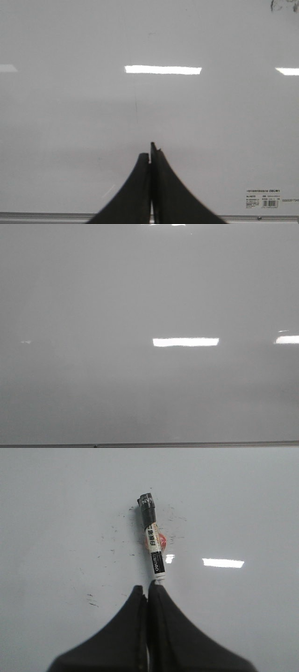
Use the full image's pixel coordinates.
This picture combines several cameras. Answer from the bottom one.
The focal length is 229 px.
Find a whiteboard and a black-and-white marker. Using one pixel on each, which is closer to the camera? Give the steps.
Whiteboard: at (243, 503), depth ≈ 33.4 cm
Black-and-white marker: at (154, 548), depth ≈ 29.7 cm
Comparison: 29.7 < 33.4
Answer: black-and-white marker
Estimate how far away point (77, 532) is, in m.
0.325
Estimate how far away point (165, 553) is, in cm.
32.4
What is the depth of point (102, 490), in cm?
33.2
